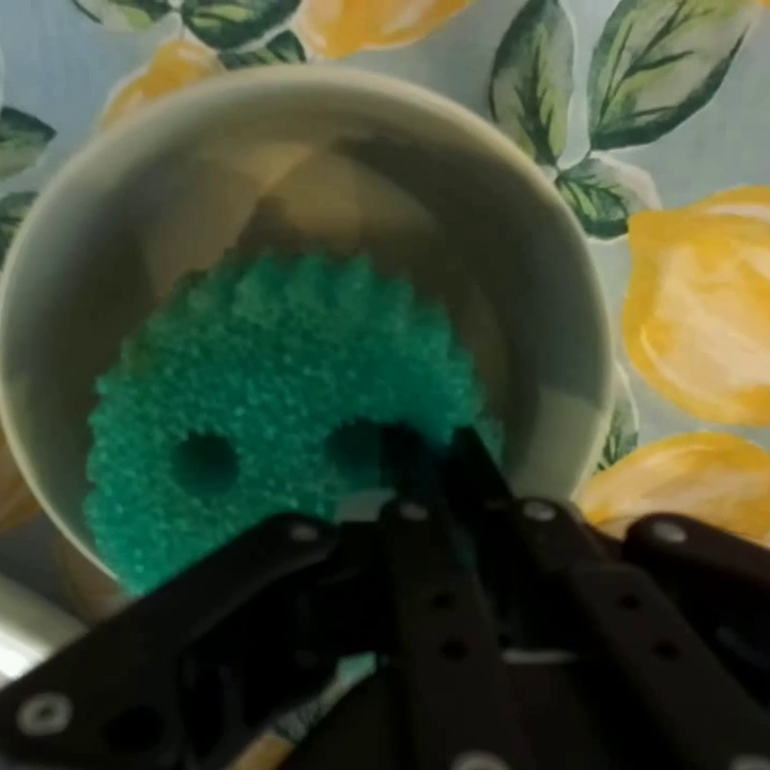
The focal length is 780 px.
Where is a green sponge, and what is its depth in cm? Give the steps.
Position in the image: (294, 351)
Edge pixels: (88, 465), (449, 321)
Apparent size = sqrt((449 - 88)^2 + (465 - 321)^2) = 389 px
Real size ≈ 8.1 cm
Distance from the camera = focal length * real size / apparent size = 780 * 8.1 / 389 = 16.2 cm
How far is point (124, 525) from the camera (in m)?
0.167
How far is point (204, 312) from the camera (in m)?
0.158
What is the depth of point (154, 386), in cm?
15.8
